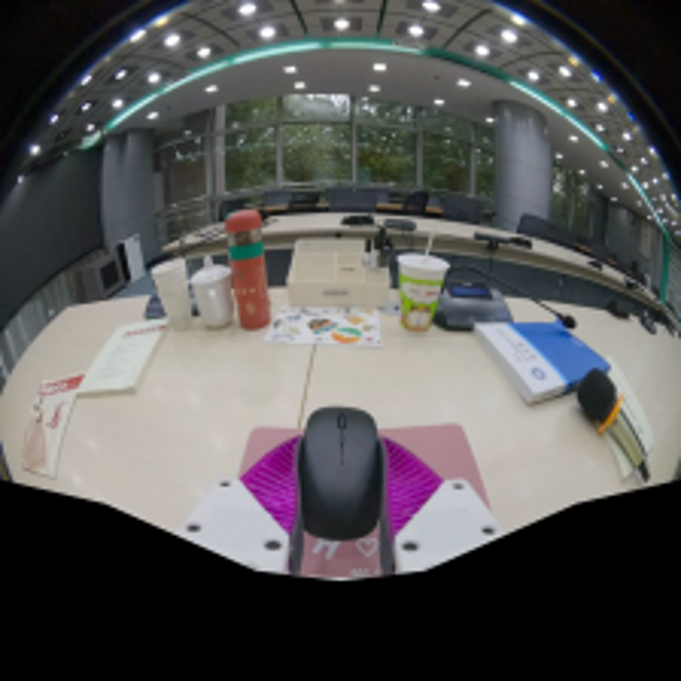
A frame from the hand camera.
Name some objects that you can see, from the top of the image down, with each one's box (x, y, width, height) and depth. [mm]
red thermos bottle: [225, 210, 46, 121], 405 mm
black desk microphone: [474, 231, 58, 18], 1439 mm
beige storage box: [289, 240, 100, 67], 588 mm
green and white paper cup: [398, 252, 52, 79], 417 mm
white cup: [192, 255, 42, 73], 456 mm
white cup: [152, 258, 40, 73], 447 mm
colorful sticker sheet: [264, 307, 119, 43], 507 mm
white paper notepad: [79, 319, 88, 76], 404 mm
blue and white book: [474, 322, 134, 82], 363 mm

